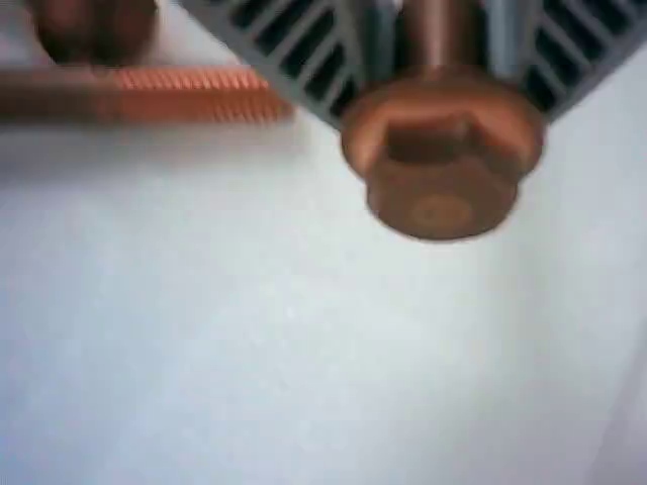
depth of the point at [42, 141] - 0.175 meters.
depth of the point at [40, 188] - 0.183 meters.
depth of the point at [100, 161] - 0.179 meters.
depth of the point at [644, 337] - 0.215 meters.
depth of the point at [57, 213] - 0.186 meters.
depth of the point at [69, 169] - 0.180 meters.
